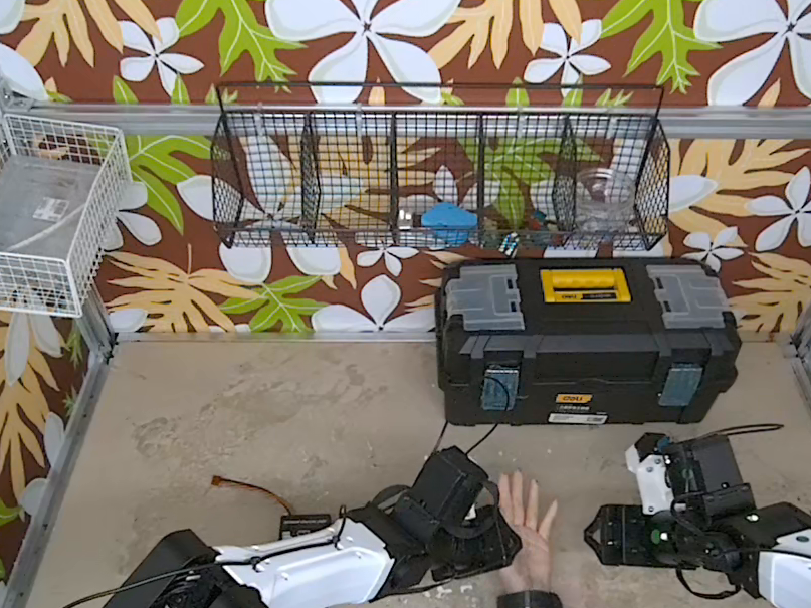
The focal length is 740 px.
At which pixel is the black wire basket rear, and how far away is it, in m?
(396, 164), 0.984 m
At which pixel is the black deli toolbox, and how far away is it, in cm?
(521, 342), 98.7 cm
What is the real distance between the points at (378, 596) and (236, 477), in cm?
45.1
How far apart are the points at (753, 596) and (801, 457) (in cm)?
55.1
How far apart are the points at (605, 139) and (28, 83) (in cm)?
73.9
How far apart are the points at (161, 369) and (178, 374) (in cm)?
4.3
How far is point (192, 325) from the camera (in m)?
1.260
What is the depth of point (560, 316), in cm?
101.7
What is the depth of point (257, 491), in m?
1.044
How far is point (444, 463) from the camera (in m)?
0.717
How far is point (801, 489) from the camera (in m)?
1.048
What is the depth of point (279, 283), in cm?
119.5
